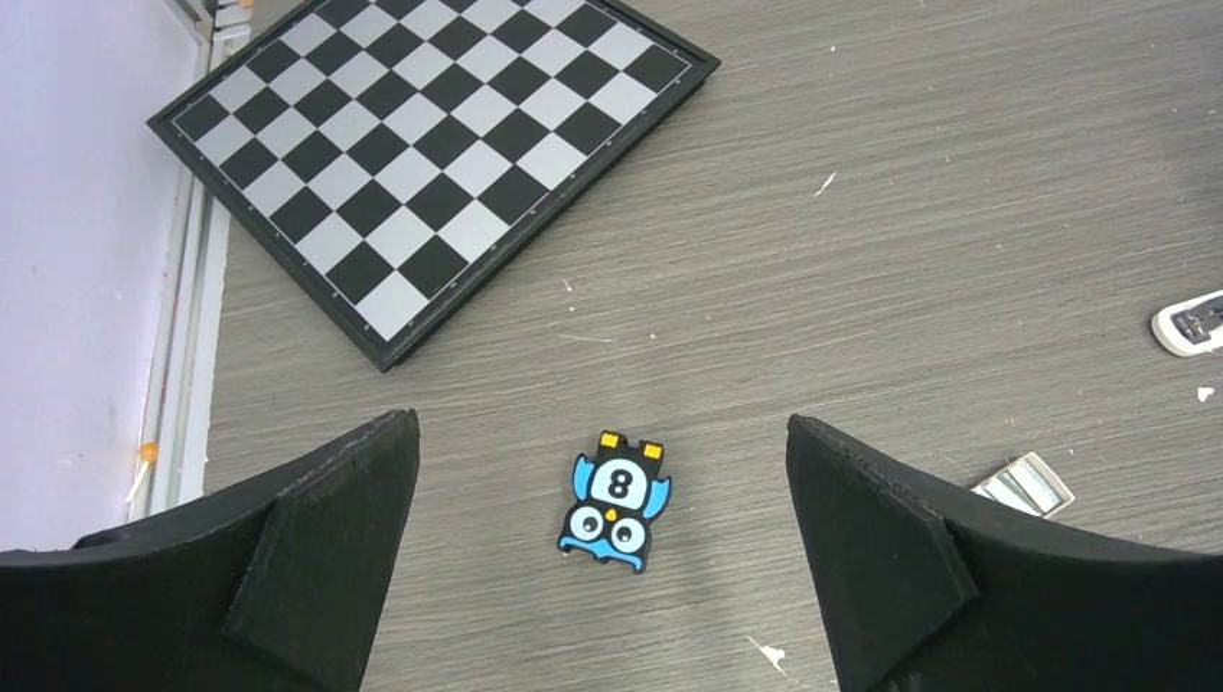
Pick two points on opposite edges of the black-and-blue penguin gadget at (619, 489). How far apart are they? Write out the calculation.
True size: about 6.3 cm
Edge pixels: (599, 560), (632, 445)
Size in pixels = sqrt((632 - 599)^2 + (560 - 445)^2) = 120 px
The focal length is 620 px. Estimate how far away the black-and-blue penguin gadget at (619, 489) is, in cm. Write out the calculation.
Depth = focal length * true size / size in pixels = 620 * 6.3 / 120 = 32.5 cm
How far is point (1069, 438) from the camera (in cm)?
33.8
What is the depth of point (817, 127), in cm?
43.4
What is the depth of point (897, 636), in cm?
9.1
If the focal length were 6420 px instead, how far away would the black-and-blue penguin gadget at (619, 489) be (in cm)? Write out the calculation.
Depth = focal length * true size / size in pixels = 6420 * 6.3 / 120 = 337.1 cm
